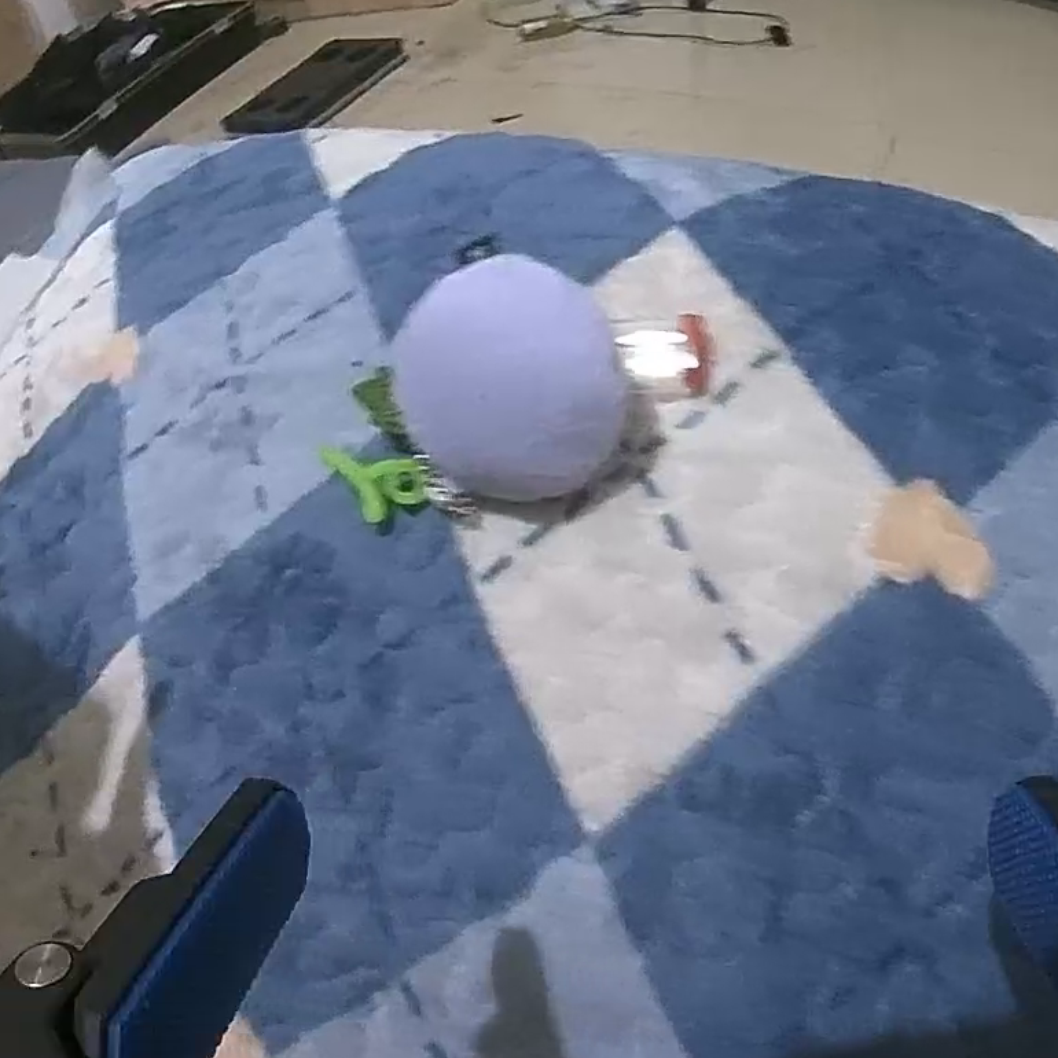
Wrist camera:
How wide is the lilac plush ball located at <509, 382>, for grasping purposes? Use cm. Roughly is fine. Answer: Approx. 6 cm
